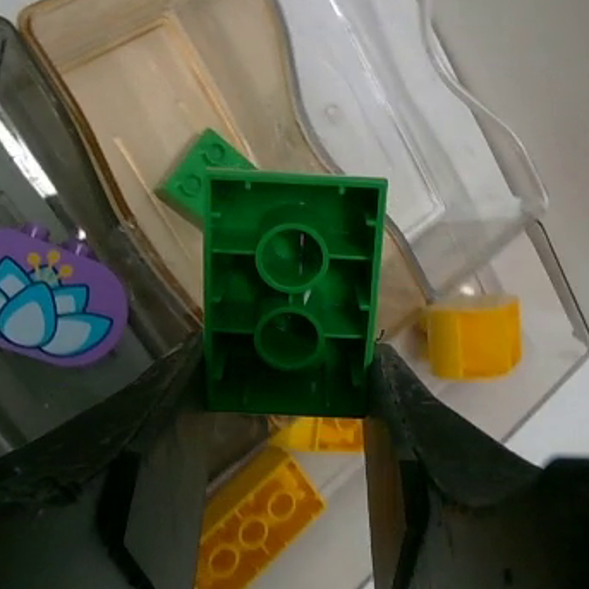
Operator: Which is nearer to bumping into the top border of the picture: the yellow brick seen at (265, 509) or the green lego seen at (294, 239)?
Robot: The green lego.
Operator: Suppose the yellow brick seen at (265, 509) and the green lego seen at (294, 239) were shifted, keeping their distances from the camera, so it looked straight through both. Which would be in front, the yellow brick seen at (265, 509) or the green lego seen at (294, 239)?
Robot: The green lego.
Operator: If the photo were rotated 90 degrees clockwise, which would be further right: the yellow brick seen at (265, 509) or the green lego seen at (294, 239)?
Robot: The green lego.
